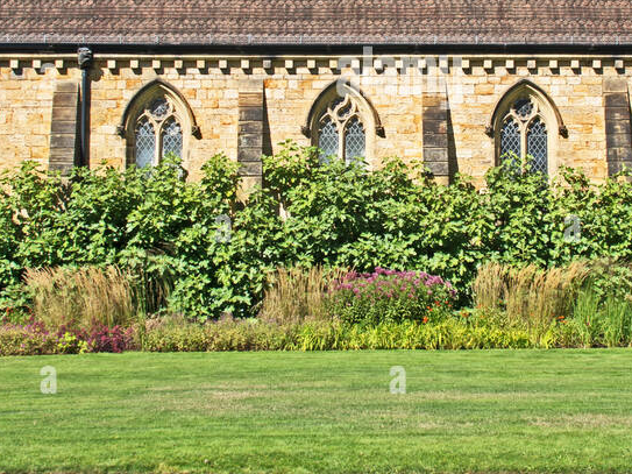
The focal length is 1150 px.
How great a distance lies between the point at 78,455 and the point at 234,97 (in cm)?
1609

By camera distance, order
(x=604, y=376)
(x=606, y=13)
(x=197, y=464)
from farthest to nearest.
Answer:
(x=606, y=13), (x=604, y=376), (x=197, y=464)

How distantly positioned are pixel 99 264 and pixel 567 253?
8280mm

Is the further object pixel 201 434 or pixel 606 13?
pixel 606 13

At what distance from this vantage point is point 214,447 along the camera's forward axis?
9570 millimetres

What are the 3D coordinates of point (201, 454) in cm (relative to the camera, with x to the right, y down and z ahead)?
(-88, 169, 931)

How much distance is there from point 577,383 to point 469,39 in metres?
12.3

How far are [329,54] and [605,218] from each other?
281 inches

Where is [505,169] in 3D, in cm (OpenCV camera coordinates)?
(361, -128, 2172)

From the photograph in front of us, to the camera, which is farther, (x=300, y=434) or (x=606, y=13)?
(x=606, y=13)

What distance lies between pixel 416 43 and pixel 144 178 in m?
6.74

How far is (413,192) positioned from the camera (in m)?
21.0

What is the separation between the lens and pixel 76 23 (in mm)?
24921

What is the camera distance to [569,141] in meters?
24.6

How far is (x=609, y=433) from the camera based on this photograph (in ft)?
33.0

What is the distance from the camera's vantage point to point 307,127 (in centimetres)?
2462

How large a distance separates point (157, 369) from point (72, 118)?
10391mm

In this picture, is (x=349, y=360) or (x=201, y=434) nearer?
(x=201, y=434)

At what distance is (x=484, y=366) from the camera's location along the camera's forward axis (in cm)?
1549

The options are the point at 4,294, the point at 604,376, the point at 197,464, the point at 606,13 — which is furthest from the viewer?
the point at 606,13

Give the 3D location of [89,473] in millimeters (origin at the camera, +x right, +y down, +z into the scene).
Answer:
(-1681, 1748, 8964)

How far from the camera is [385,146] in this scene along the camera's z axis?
81.2 feet

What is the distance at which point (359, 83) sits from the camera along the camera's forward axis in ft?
80.8
